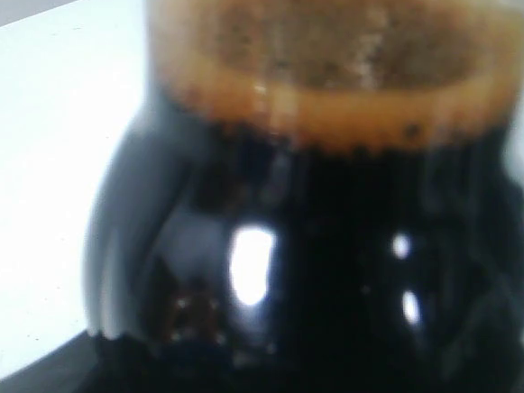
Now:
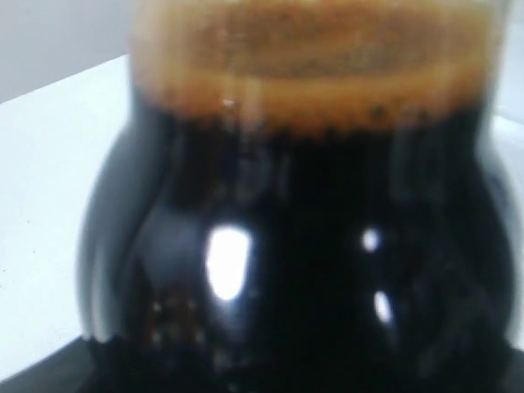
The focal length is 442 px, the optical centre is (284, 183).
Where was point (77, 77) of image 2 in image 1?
out of view
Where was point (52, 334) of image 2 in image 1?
out of view
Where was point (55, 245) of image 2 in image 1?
out of view
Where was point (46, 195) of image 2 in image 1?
out of view
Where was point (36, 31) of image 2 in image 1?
out of view
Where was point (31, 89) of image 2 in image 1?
out of view
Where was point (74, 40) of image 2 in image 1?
out of view
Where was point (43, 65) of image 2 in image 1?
out of view
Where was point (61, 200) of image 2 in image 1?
out of view
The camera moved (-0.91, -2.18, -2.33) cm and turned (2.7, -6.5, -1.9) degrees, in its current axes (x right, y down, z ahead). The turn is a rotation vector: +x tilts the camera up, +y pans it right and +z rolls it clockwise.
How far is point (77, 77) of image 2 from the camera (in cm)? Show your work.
In image 1: out of view, so can't triangulate
Estimated depth ≈ 57.2 cm
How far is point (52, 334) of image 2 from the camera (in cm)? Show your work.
In image 1: out of view, so can't triangulate
Estimated depth ≈ 28.3 cm
